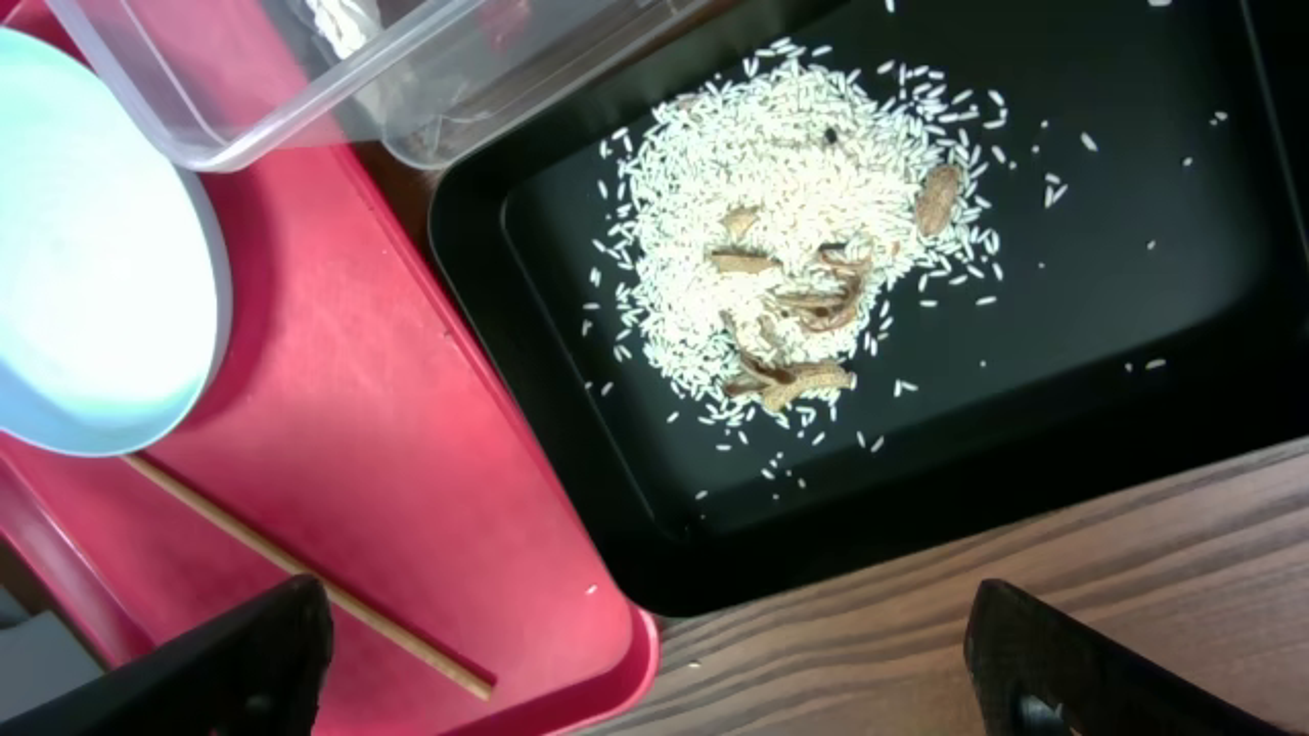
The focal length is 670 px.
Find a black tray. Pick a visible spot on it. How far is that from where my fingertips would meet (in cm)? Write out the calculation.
Where the fingertips would meet: at (646, 610), depth ≈ 9.5 cm
Black tray: at (1037, 430), depth ≈ 24.5 cm
Forward = object depth - fingertip depth = 24.5 - 9.5 = 15.0 cm
Right of the fingertips ≈ 14.5 cm
Down from the fingertips ≈ -1.1 cm
Straight-line distance = √(forward² + right² + down²) = √(15.0² + 14.5² + (-1.1)²) = 20.9 cm
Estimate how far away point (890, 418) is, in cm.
25.3
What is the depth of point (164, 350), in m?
0.30
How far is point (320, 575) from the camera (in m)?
0.33
